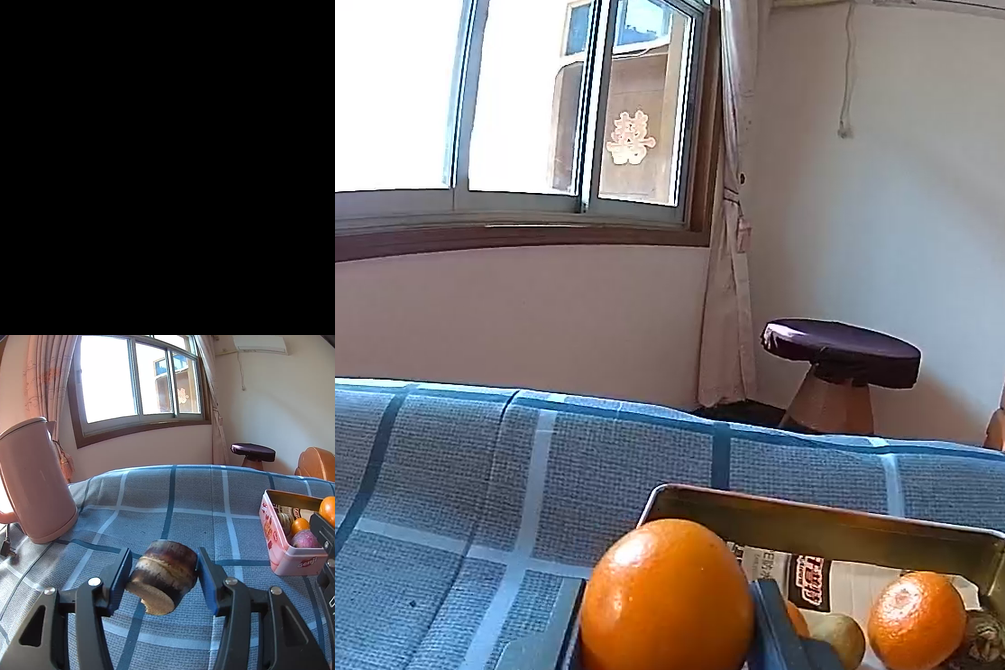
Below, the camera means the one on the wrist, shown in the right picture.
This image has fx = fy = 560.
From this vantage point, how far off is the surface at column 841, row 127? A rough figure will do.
2.3 metres
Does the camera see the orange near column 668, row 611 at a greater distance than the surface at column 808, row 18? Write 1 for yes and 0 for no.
0
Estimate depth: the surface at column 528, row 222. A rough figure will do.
1.5 metres
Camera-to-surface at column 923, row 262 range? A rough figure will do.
2.2 metres
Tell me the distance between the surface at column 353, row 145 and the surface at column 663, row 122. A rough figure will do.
1.3 metres
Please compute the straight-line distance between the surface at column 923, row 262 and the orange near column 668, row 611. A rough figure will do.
2.4 metres
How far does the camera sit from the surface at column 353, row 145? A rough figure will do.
1.1 metres
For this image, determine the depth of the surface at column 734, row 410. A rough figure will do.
2.5 metres
